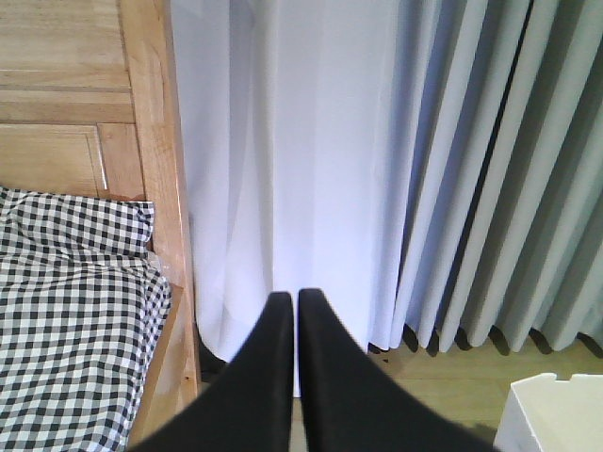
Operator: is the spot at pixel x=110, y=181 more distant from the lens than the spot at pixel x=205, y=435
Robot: Yes
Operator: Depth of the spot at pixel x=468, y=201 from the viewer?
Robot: 109.2 cm
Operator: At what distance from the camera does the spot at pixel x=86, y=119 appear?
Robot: 77.9 cm
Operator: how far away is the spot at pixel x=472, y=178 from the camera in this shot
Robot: 106.4 cm
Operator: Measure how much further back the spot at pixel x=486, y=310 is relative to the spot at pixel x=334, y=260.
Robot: 26.4 cm
